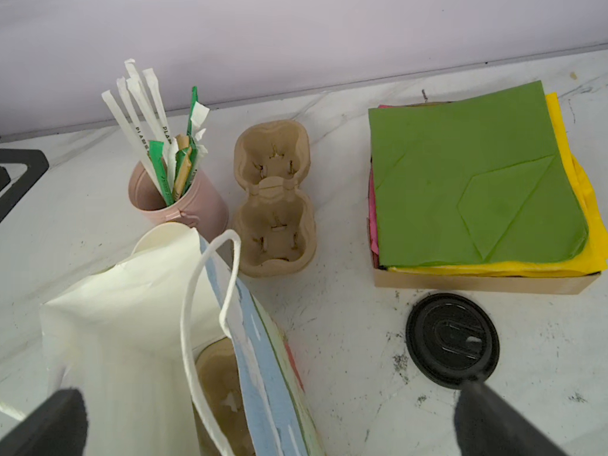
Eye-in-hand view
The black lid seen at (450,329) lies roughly 38.1 centimeters from the fingertips.
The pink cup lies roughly 41.0 centimeters from the fingertips.
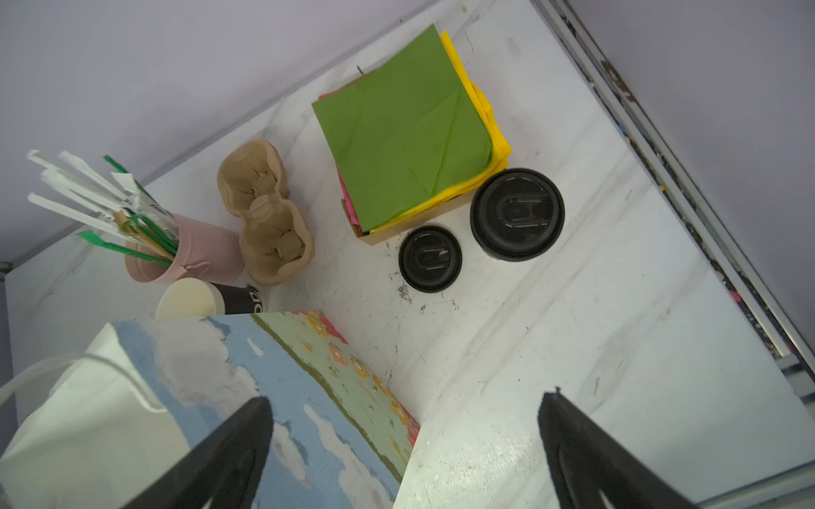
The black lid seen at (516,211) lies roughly 23.1 centimeters from the fingertips.
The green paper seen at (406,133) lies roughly 35.9 centimeters from the fingertips.
